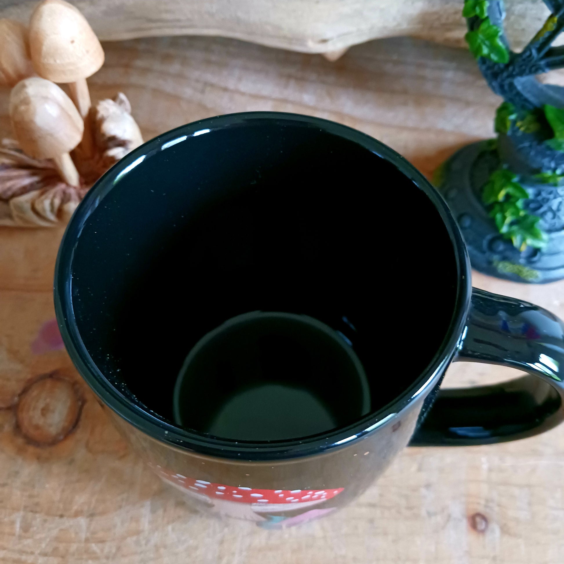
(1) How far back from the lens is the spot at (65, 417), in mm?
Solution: 252 mm
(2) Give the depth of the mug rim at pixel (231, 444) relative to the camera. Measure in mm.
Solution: 177 mm
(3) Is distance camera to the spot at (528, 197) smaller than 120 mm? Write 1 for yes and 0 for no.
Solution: 0
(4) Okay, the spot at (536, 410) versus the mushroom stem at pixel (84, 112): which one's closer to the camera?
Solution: the spot at (536, 410)
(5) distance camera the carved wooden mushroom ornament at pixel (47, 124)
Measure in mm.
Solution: 250 mm
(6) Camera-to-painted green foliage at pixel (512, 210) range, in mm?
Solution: 282 mm
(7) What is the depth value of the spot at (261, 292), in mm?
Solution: 277 mm
